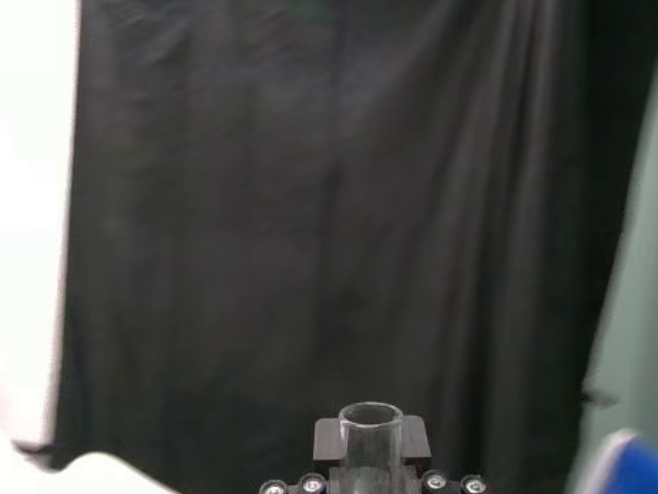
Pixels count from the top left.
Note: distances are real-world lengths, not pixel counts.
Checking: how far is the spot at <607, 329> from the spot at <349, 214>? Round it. 0.7 m
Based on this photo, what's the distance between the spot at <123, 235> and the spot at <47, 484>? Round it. 1.0 m
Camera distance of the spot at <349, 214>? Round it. 1.3 m
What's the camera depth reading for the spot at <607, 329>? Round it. 1.3 m
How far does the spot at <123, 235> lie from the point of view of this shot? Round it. 1.4 m
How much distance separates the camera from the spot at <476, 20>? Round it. 1.2 m
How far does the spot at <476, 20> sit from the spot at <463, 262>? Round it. 0.5 m
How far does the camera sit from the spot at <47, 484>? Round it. 0.5 m
